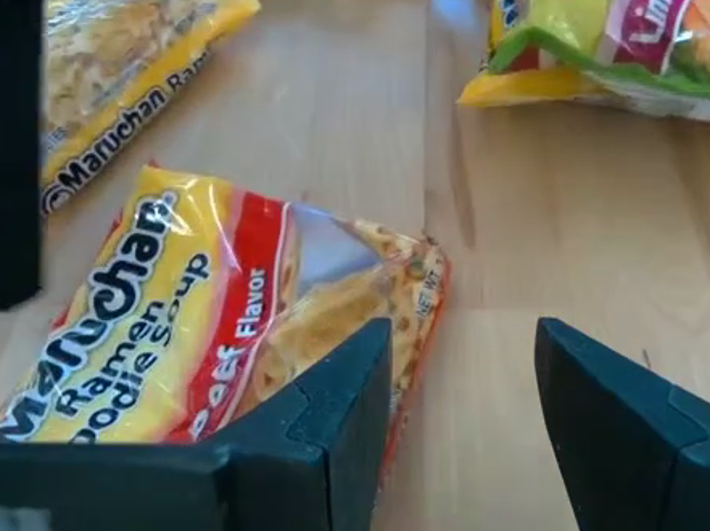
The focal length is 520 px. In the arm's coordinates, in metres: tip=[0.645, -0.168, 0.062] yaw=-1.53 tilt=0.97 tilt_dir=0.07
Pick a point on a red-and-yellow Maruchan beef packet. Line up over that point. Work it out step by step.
Red-and-yellow Maruchan beef packet: at (200, 338)
Spot straight below the gripper: (458, 414)
Gap right in the image ~ -0.073 m
Gap up in the image ~ 0.018 m
Image right, in the arm's axes = (cos(yaw), sin(yaw)) = (cos(-1.53), sin(-1.53)) = (0.041, -0.999)
Image up, in the arm's axes = (-sin(yaw), cos(yaw)) = (0.999, 0.041)
Move = gap right * image right + gap up * image up = -0.073 * (0.041, -0.999) + 0.018 * (0.999, 0.041) = (0.015, 0.074) m
Target = tip + move = (0.645, -0.168) + (0.015, 0.074) = (0.660, -0.094) m
Length of the move = sqrt(0.015**2 + 0.074**2) = 0.076 m
Lined up before moving (within 0.02 m)? 0.076 >= 0.02, so no
